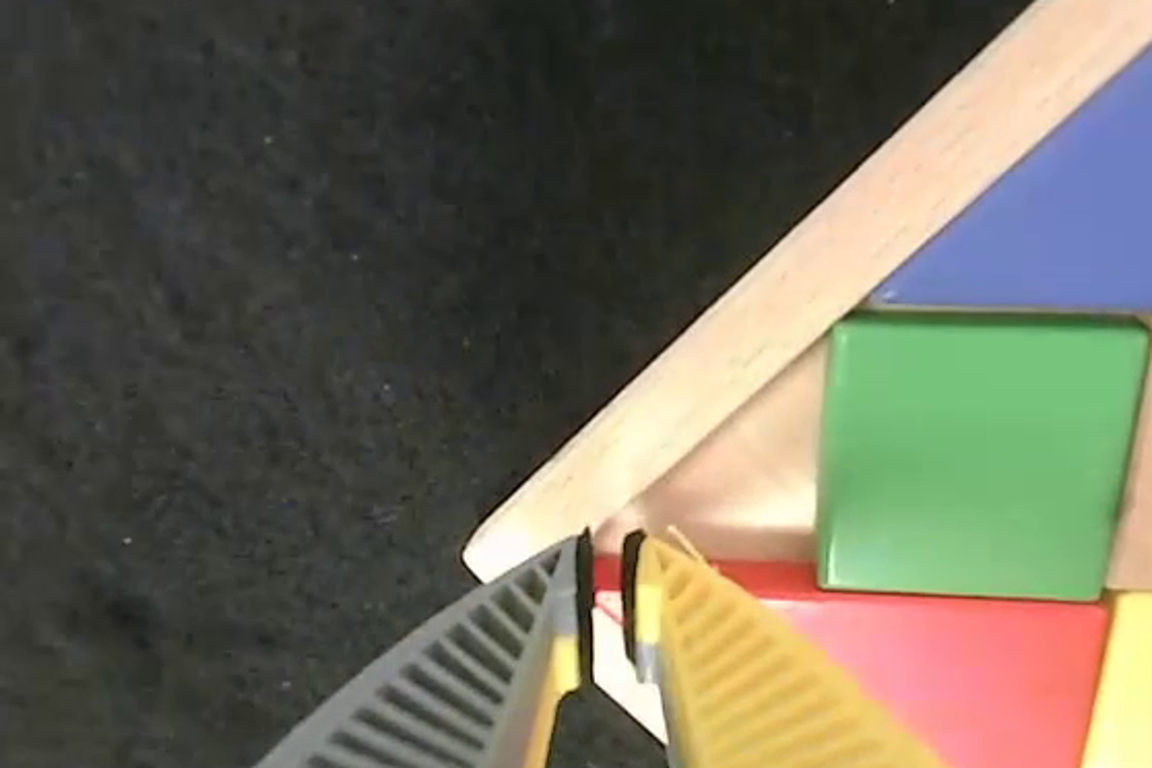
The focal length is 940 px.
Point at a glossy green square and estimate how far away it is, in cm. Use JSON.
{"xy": [981, 449], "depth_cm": 11.9}
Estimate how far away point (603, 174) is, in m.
0.113
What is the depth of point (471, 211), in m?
0.116
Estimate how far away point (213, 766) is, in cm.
15.6
